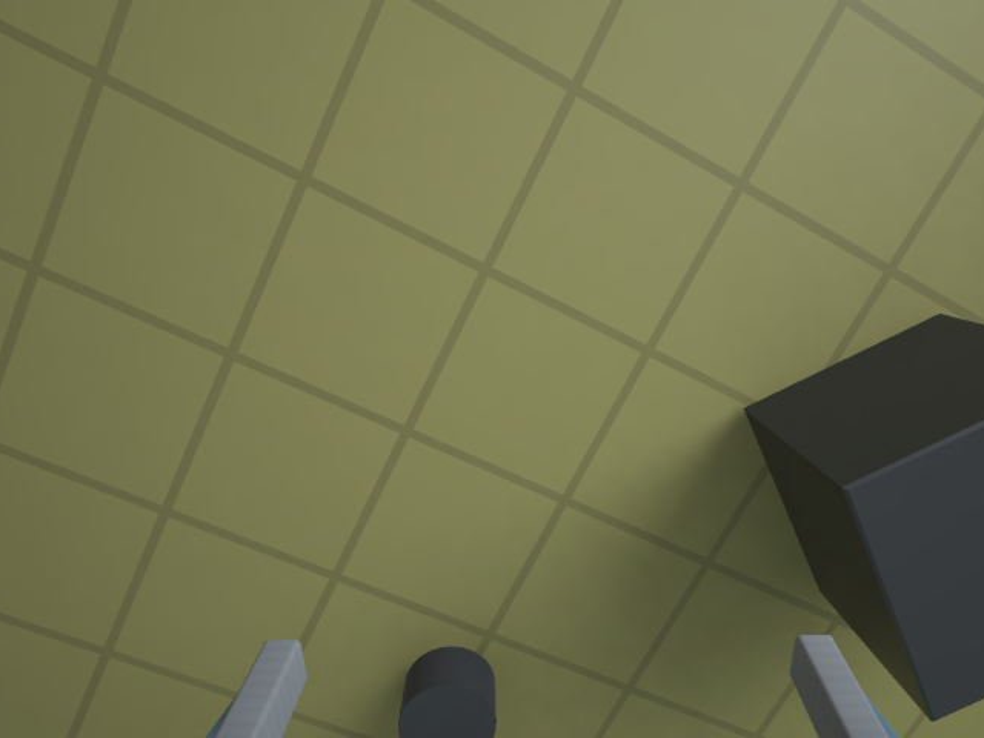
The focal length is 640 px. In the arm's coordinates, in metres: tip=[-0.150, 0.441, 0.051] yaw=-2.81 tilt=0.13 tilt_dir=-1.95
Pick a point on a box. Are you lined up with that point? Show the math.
Box: at (967, 505)
Spot straight below the gripper: (522, 478)
Error right in the picture ~ 0.093 m
Error up in the picture ~ 0.013 m, ignoring height (the point only appears below the landing spot because of the viewpoint)
Picture right, in the arm's axes = (cos(yaw), sin(yaw)) = (cos(-2.81), sin(-2.81)) = (-0.946, -0.326)
Picture up, in the arm's axes = (-sin(yaw), cos(yaw)) = (0.326, -0.946)
Move = error right * picture right + error up * picture up = 0.093 * (-0.946, -0.326) + 0.013 * (0.326, -0.946) = (-0.084, -0.043) m
New position = tip + move = (-0.150, 0.441) + (-0.084, -0.043) = (-0.234, 0.398) m
Distance to move = sqrt((-0.084)**2 + (-0.043)**2) = 0.094 m
Lined up (within 0.02 m)? 0.094 >= 0.02, so no
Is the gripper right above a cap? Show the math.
Cap: at (449, 697)
Spot straight below the gripper: (522, 478)
Error right in the picture ~ -0.024 m
Error up in the picture ~ -0.060 m
Picture right, in the arm's axes = (cos(yaw), sin(yaw)) = (cos(-2.81), sin(-2.81)) = (-0.946, -0.326)
Picture up, in the arm's axes = (-sin(yaw), cos(yaw)) = (0.326, -0.946)
Move = error right * picture right + error up * picture up = -0.024 * (-0.946, -0.326) + (-0.060) * (0.326, -0.946) = (0.003, 0.065) m
New position = tip + move = (-0.150, 0.441) + (0.003, 0.065) = (-0.147, 0.506) m
Distance to move = sqrt(0.003**2 + 0.065**2) = 0.065 m
Lined up (within 0.02 m)? 0.065 >= 0.02, so no
